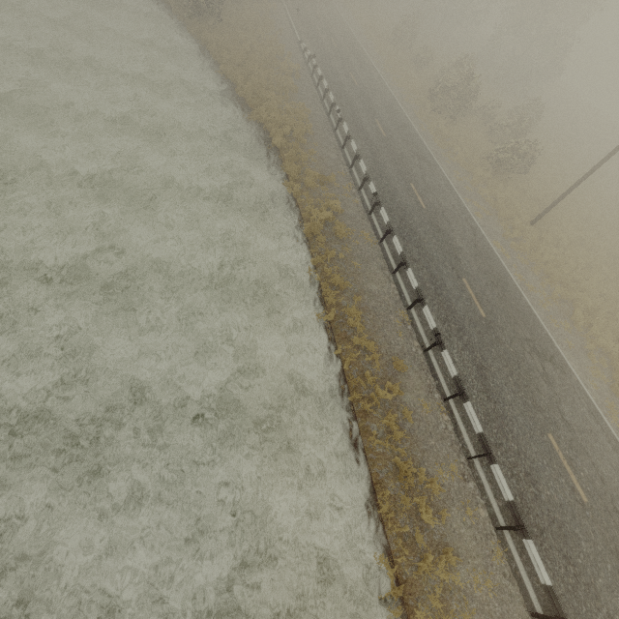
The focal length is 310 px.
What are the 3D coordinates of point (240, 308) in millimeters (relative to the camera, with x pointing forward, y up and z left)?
(12180, 57, 2721)

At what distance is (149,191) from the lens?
14266 mm

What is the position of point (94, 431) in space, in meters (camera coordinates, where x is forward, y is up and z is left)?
(8.77, -3.47, 6.10)

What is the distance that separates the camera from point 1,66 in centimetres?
1623

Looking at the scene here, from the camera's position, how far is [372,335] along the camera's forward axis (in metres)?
12.4

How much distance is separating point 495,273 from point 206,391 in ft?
50.6

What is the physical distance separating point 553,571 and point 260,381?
1051cm

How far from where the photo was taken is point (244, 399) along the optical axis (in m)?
10.3

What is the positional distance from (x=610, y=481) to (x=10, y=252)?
76.3ft

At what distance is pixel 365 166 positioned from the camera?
1748cm

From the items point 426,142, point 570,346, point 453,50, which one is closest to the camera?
point 570,346

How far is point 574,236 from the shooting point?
2058 centimetres

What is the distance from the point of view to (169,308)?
37.5 feet

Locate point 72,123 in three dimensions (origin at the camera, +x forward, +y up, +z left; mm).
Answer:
(15344, 9230, 11772)

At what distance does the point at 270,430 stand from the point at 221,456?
1620 mm

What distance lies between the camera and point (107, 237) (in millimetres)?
12406

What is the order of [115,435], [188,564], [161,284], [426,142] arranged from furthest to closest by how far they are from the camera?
1. [426,142]
2. [161,284]
3. [115,435]
4. [188,564]

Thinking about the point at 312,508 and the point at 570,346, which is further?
the point at 570,346

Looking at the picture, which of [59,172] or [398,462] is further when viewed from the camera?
[59,172]

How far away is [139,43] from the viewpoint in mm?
21266

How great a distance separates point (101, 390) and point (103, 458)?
1.99 meters

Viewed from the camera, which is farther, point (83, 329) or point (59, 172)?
point (59, 172)
